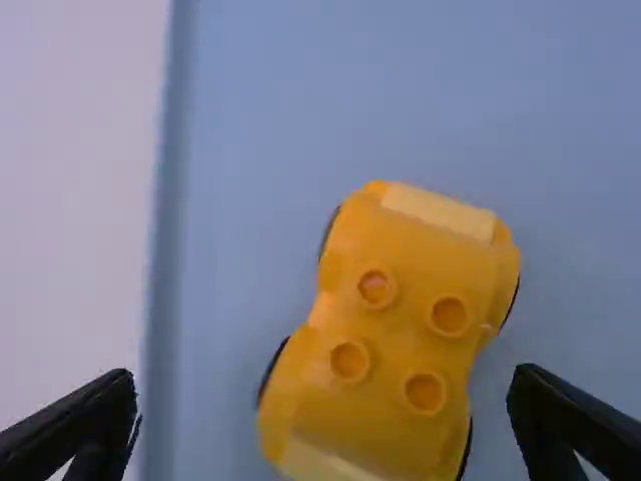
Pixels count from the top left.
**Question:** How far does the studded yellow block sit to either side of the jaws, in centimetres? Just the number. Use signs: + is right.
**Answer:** 0.9

